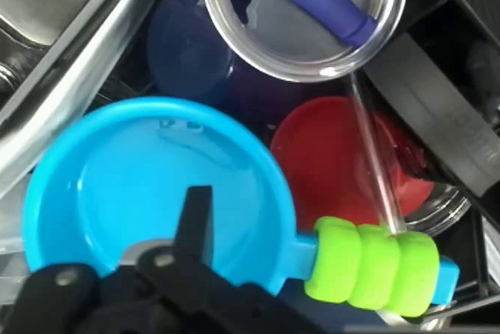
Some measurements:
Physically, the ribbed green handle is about 5.3 centimeters in length.
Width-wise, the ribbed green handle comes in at 3.7 centimeters.
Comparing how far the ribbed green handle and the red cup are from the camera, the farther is the red cup.
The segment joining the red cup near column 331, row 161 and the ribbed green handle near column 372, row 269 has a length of 8.0 centimeters.
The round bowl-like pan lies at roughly 27.1 centimeters from the camera.
